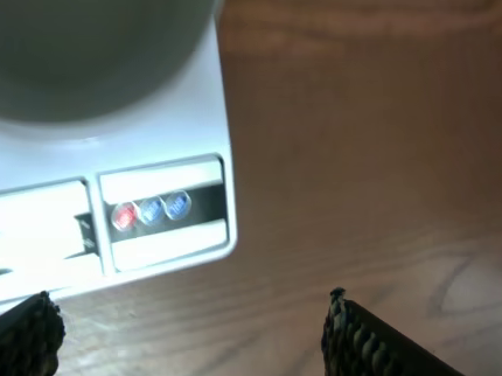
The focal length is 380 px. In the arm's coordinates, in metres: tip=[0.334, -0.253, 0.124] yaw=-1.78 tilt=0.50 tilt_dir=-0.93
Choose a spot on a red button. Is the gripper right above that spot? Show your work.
Red button: at (124, 214)
Spot straight below the gripper: (120, 233)
Offset right in the picture: about 0.002 m
Offset up in the picture: about 0.011 m
Picture right, in the arm's axes = (cos(yaw), sin(yaw)) = (cos(-1.78), sin(-1.78)) = (-0.208, -0.978)
Picture up, in the arm's axes = (-sin(yaw), cos(yaw)) = (0.978, -0.208)
Move = offset right * picture right + offset up * picture up = 0.002 * (-0.208, -0.978) + 0.011 * (0.978, -0.208) = (0.010, -0.004) m
Goal = tip + move = (0.334, -0.253) + (0.010, -0.004) = (0.344, -0.257) m
Length of the move = sqrt(0.010^2 + (-0.004)^2) = 0.011 m
Lined up (within 0.02 m)? 0.011 < 0.02, so yes
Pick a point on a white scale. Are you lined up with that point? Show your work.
White scale: at (74, 208)
Spot straight below the gripper: (120, 233)
Offset right in the picture: about -0.024 m
Offset up in the picture: about 0.015 m
Picture right, in the arm's axes = (cos(yaw), sin(yaw)) = (cos(-1.78), sin(-1.78)) = (-0.208, -0.978)
Picture up, in the arm's axes = (-sin(yaw), cos(yaw)) = (0.978, -0.208)
Move = offset right * picture right + offset up * picture up = -0.024 * (-0.208, -0.978) + 0.015 * (0.978, -0.208) = (0.020, 0.020) m
Goal = tip + move = (0.334, -0.253) + (0.020, 0.020) = (0.354, -0.233) m
Length of the move = sqrt(0.020^2 + 0.020^2) = 0.028 m
Lined up (within 0.02 m)? 0.028 >= 0.02, so no
